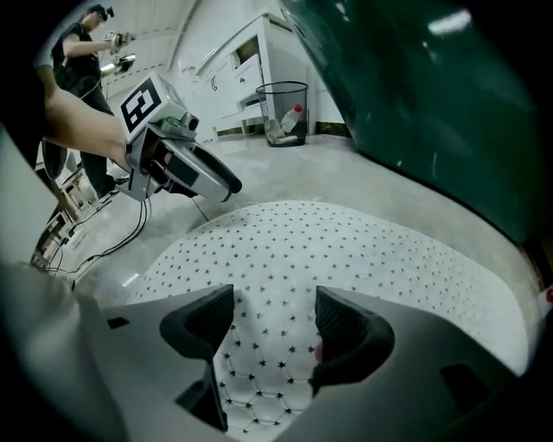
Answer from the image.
camera to the point at (390, 260) distance pls
Measure in mm. Format: JSON
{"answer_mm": 110}
Which is the more distant of the point at (272, 230) and the point at (358, 162)? Format: JSON
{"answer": "point at (358, 162)"}
Compare the point at (312, 150) with the point at (390, 217): which one is closer to the camera? Format: JSON
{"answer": "point at (390, 217)"}
Given the point at (361, 117) and the point at (197, 188), return the one farther from the camera. Format: JSON
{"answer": "point at (361, 117)"}
